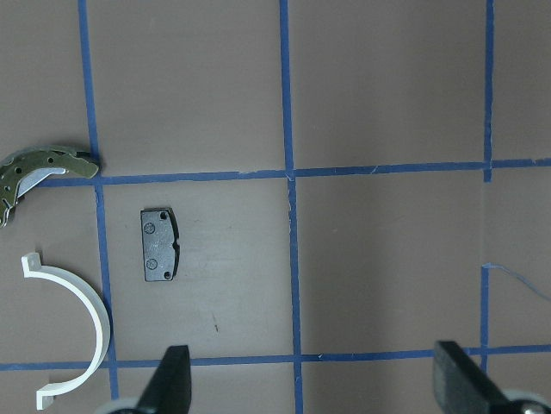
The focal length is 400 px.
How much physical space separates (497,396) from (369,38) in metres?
0.447

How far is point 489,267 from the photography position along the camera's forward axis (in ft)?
1.652

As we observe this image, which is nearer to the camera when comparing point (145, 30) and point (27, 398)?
point (145, 30)

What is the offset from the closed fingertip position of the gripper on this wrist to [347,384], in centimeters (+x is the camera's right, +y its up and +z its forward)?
(7.8, -17.2, 36.1)

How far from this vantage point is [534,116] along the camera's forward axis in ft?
1.587

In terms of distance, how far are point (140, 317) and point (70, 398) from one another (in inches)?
5.82

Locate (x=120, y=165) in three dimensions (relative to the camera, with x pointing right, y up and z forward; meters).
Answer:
(-0.195, 0.054, 0.493)

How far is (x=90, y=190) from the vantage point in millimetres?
497

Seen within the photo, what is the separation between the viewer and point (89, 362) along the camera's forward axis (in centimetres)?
52.0

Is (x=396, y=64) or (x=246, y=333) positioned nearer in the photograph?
(x=396, y=64)

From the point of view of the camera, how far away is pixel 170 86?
0.483m

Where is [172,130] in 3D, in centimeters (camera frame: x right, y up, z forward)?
(-12.9, 9.5, 48.8)

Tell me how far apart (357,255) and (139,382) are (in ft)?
1.078

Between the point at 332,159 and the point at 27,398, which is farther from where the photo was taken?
the point at 27,398

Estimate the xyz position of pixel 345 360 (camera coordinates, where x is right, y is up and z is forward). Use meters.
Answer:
(0.088, -0.197, 0.518)

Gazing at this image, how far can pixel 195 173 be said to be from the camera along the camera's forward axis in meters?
0.494

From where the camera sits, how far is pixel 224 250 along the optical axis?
504 millimetres

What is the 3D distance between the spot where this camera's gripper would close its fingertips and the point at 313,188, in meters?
0.346

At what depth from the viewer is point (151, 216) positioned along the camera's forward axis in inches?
19.33

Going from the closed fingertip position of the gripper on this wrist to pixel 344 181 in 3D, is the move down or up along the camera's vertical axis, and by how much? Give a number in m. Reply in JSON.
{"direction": "up", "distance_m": 0.091}

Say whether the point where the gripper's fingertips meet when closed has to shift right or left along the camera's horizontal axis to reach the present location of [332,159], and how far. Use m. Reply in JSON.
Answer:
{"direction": "right", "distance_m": 0.055}

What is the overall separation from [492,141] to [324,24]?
248mm

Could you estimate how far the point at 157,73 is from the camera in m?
0.481

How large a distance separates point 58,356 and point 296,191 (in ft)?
1.241

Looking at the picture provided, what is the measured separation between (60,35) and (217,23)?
7.44 inches
